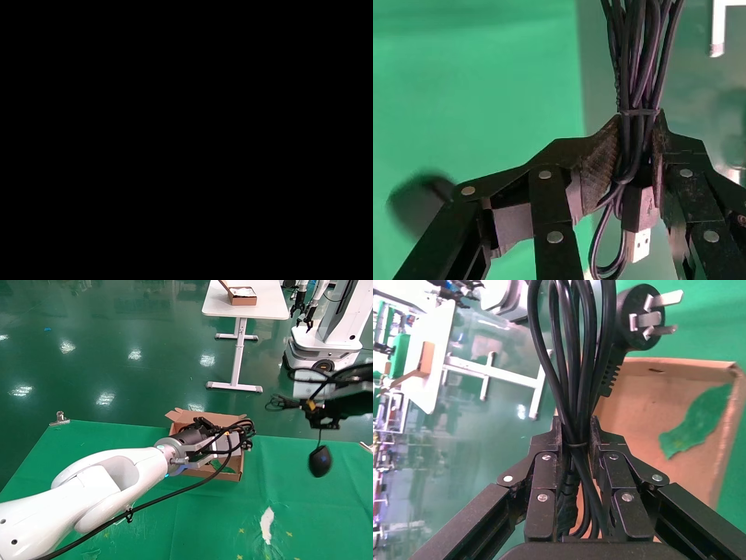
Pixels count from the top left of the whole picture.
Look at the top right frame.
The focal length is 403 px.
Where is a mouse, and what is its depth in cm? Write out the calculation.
Position in the image: (415, 203)
Edge pixels: (396, 226), (439, 172)
Span in pixels = √((439 - 396)² + (226 - 172)²) = 69 px
Physical span ≈ 6.2 cm
Depth = focal length × physical span / span in pixels = 403 × 6.2 / 69 = 36.2 cm
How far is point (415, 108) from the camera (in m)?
0.369
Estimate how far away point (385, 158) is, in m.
0.360
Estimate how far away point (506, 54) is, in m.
0.409
